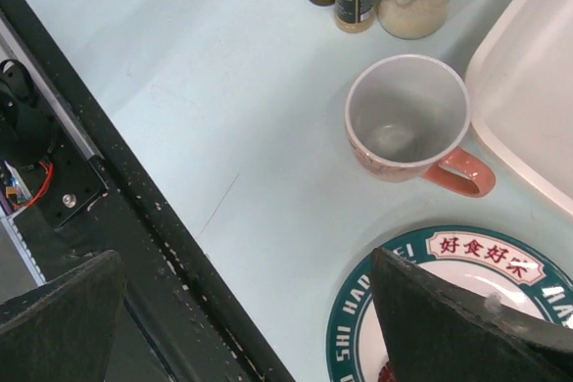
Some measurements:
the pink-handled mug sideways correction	0.129 meters to the right.
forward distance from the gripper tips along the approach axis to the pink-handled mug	0.198 meters.
